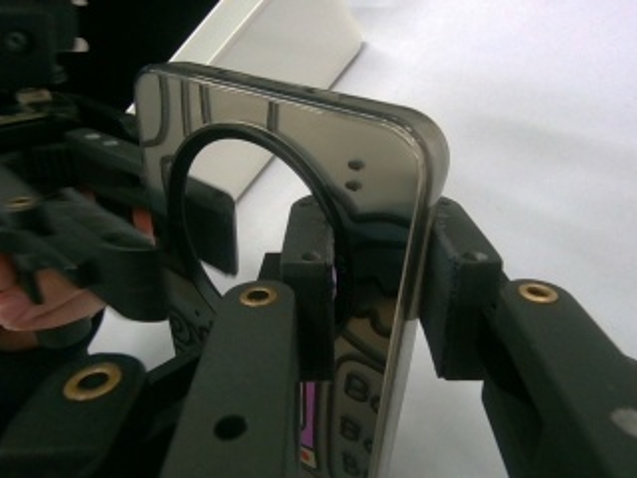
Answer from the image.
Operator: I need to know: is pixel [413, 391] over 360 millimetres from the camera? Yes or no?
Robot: No
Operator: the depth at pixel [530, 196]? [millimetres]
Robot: Approximately 211 millimetres.
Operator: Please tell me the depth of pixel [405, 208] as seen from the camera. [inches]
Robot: That's 3.2 inches.
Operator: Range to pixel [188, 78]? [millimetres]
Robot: The depth is 94 millimetres.
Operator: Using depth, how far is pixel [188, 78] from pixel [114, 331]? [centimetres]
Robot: The distance is about 36.9 centimetres.
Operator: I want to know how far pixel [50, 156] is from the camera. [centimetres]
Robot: I'd estimate 16.8 centimetres.
